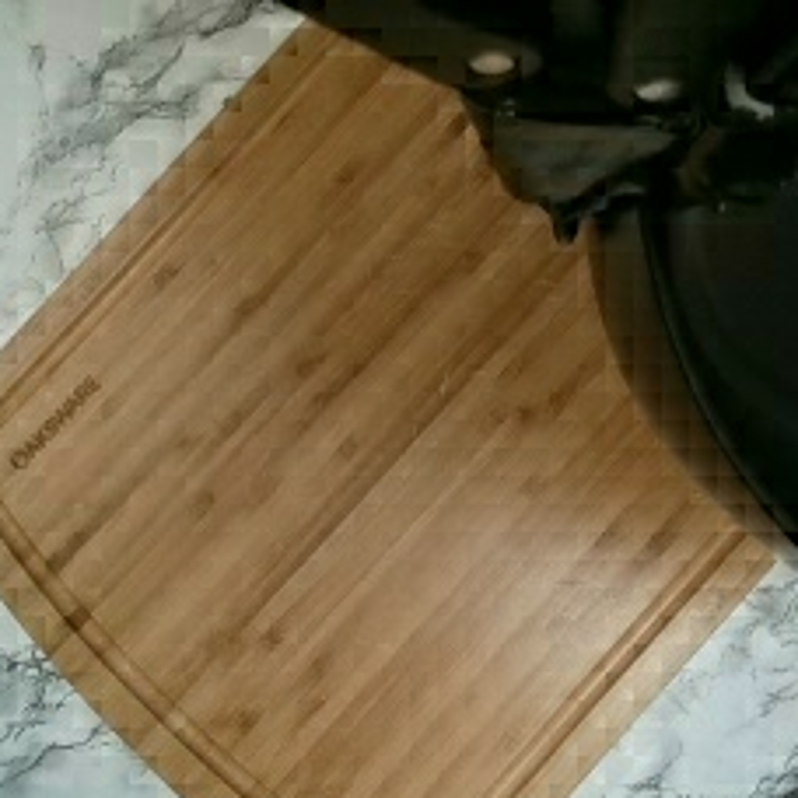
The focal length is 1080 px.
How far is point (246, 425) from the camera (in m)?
0.448
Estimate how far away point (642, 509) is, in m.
0.430
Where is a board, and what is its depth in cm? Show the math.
Location: (320, 488)
Edge pixels: (100, 250), (622, 726)
Span in the image = √((622 - 100)² + (726 - 250)²) = 706 px
Real span ≈ 29.4 cm
Depth = focal length · real span / span in the image = 1080 · 29.4 / 706 = 45.0 cm
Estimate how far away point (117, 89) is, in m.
0.496
